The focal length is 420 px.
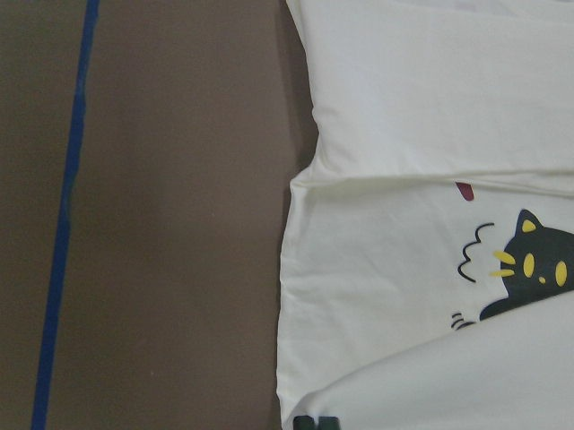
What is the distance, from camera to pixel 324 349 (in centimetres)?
33.3

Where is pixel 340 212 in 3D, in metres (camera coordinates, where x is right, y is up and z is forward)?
(0.043, 0.004, 0.341)

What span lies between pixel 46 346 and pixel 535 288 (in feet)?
1.299

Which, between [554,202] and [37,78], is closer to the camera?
[37,78]

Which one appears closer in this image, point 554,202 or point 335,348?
point 335,348

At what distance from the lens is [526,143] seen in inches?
14.16

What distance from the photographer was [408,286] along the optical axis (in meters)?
0.343

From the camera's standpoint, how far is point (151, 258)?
323mm

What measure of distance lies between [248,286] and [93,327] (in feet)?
0.395

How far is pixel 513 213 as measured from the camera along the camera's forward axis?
1.169 ft

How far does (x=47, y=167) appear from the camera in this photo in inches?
12.51

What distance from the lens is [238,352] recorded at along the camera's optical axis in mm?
326

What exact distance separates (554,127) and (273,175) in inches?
9.85

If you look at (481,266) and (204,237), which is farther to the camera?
(481,266)

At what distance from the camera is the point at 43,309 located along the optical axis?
0.312m

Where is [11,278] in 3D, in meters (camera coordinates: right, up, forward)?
(-0.206, -0.045, 0.310)

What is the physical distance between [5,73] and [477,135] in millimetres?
383

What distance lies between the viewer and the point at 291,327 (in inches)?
13.04

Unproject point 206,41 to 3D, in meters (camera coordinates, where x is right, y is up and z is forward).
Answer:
(-0.065, 0.142, 0.337)

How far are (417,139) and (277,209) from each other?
0.132 meters

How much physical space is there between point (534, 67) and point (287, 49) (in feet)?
0.719
